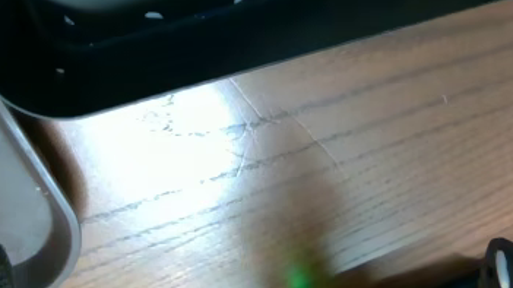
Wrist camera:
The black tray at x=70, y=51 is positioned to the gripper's left.
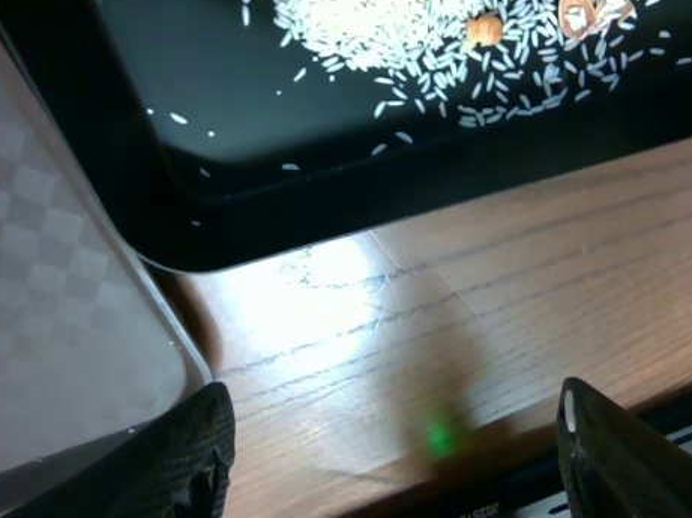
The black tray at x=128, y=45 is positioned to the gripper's left.
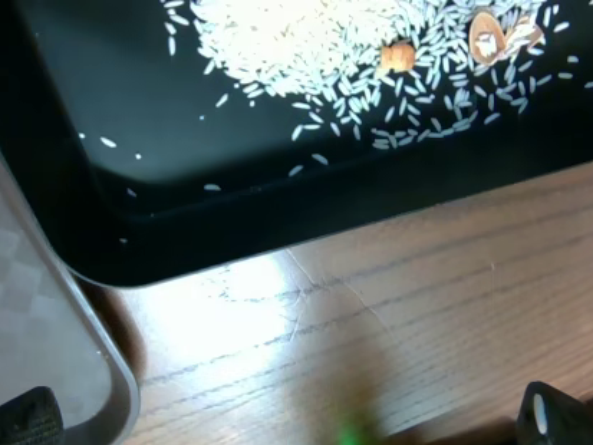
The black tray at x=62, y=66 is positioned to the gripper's left.
